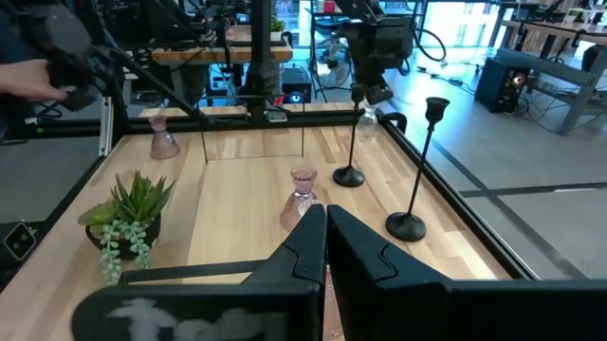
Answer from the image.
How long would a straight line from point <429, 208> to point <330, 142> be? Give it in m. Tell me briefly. Straight-line distance, point <429, 208> to point <330, 142>: 0.32 m.
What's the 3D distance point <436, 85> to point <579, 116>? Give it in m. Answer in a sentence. Taking depth into account, point <436, 85> and point <579, 116> are 1.49 m apart.
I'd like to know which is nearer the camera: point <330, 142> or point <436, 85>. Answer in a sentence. From the camera's viewpoint, the closer of point <330, 142> and point <436, 85> is point <330, 142>.
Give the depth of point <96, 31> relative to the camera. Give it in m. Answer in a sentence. The camera's distance to point <96, 31> comes out to 0.68 m.
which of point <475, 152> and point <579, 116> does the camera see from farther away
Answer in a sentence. Of the pair point <475, 152> and point <579, 116>, the one farther out is point <579, 116>.
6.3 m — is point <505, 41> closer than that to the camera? Yes
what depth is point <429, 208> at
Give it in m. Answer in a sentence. The scene depth at point <429, 208> is 0.59 m.
